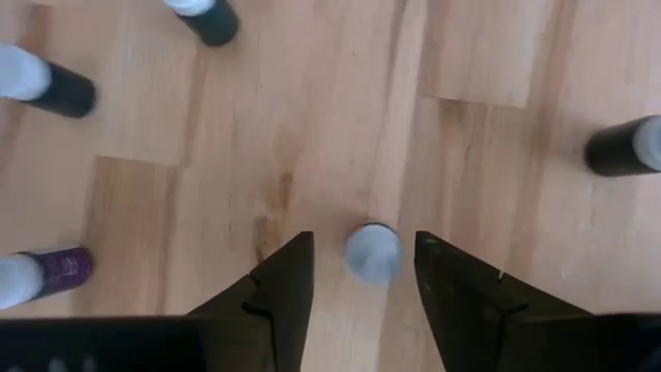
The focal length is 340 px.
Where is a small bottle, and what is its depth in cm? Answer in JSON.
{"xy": [37, 82], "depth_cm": 11.9}
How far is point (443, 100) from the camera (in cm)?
13.4
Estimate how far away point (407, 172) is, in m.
0.133
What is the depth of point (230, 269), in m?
0.136
